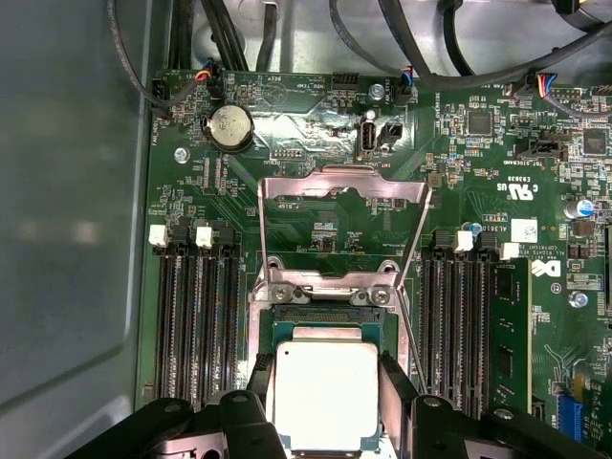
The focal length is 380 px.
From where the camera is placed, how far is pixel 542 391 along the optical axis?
18.0 cm

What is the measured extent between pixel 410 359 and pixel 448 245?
5.6 cm

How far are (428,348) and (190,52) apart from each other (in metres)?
0.197

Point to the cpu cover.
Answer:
(344,184)

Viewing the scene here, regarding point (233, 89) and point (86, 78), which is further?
point (233, 89)

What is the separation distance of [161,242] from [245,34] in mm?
125

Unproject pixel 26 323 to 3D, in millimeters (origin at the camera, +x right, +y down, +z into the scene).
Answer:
(-80, 25, 108)

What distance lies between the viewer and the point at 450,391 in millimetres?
177

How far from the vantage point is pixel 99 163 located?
0.474ft

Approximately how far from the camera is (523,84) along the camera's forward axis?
0.181 metres

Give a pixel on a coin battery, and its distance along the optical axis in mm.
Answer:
[229, 125], 180 mm

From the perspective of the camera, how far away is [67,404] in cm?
12.9

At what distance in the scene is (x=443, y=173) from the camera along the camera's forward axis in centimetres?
18.4

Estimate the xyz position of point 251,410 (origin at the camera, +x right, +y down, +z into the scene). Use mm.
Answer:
(-14, 45, 98)

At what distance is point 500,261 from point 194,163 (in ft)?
0.495

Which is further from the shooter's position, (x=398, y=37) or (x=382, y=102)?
(x=382, y=102)

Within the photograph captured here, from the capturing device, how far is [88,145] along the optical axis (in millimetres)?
137

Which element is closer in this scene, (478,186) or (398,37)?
(398,37)

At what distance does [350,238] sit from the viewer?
0.600 ft
